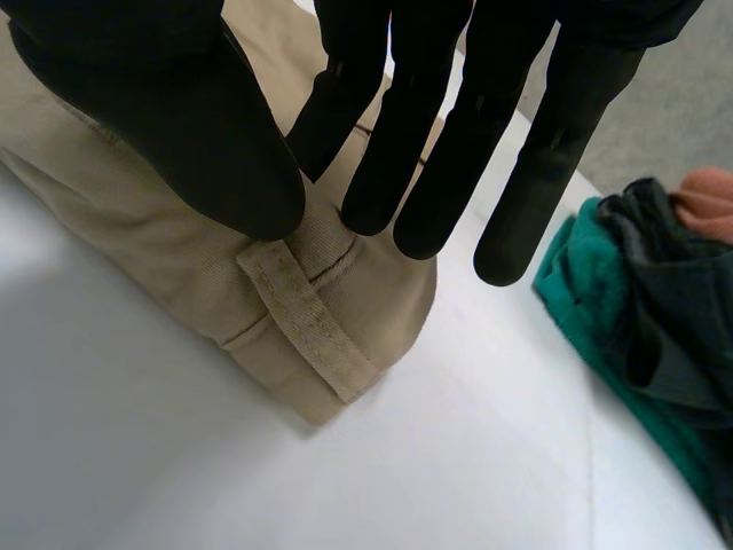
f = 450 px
distance from camera to the point at (x=487, y=334) (inches):
9.7
distance from camera to the point at (x=297, y=473) (inches):
5.4
distance from camera to the point at (x=720, y=395) (inches):
9.3
distance from camera to the point at (x=55, y=314) (inches):
4.8
distance from camera to the point at (x=149, y=397) (inches):
4.9
distance from camera to the point at (x=41, y=210) (inches):
5.4
